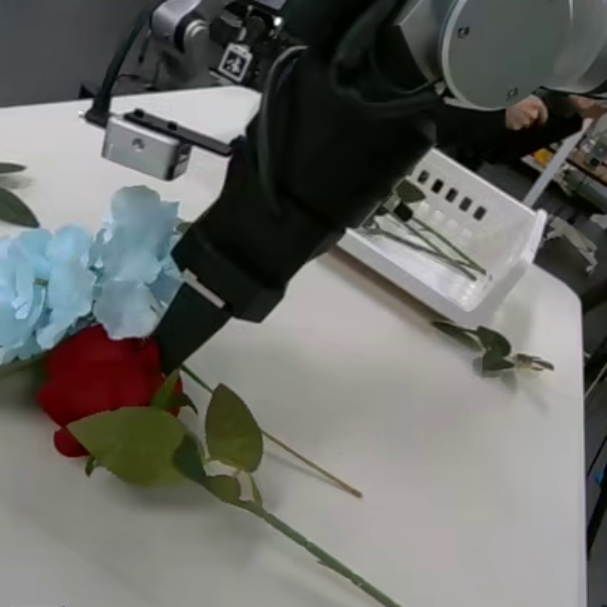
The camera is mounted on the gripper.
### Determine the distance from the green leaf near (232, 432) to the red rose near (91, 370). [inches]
Somewhere around 3.4 inches.

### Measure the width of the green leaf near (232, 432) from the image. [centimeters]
3.1 centimeters

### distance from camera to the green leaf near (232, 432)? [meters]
Looks like 0.343 meters.

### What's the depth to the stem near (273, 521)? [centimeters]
Estimated at 36.4 centimeters.

